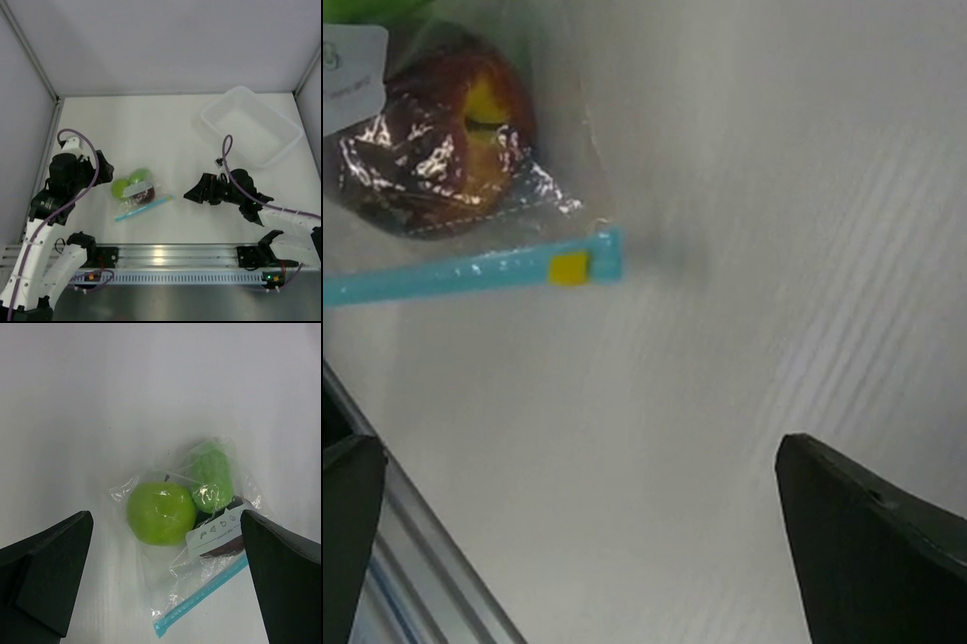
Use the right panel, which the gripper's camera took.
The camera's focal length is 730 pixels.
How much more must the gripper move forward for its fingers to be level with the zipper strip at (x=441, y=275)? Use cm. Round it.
around 11 cm

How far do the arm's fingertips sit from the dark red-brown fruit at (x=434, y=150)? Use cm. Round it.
around 14 cm

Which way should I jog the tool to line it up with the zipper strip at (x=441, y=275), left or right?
left

